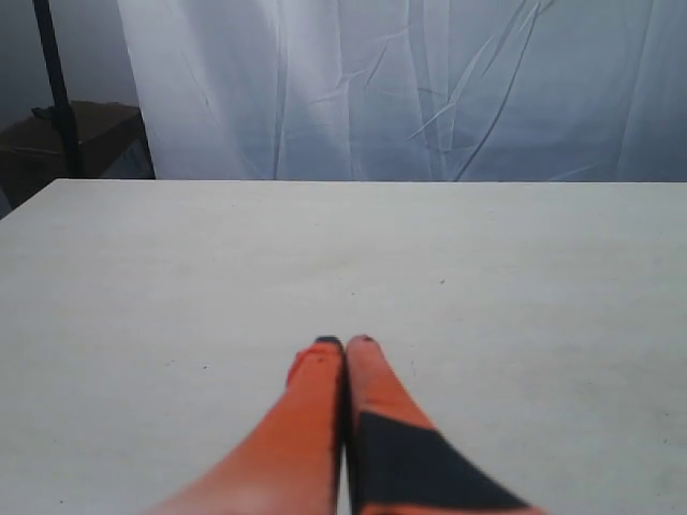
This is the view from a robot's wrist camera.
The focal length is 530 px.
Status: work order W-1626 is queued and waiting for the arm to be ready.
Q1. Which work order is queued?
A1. Work order W-1626

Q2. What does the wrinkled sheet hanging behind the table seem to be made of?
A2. It seems to be made of thin plastic or a smooth fabric.

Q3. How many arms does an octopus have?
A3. An octopus has eight arms.

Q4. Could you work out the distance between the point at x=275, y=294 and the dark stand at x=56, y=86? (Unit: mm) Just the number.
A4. 509

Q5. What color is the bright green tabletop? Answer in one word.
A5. White

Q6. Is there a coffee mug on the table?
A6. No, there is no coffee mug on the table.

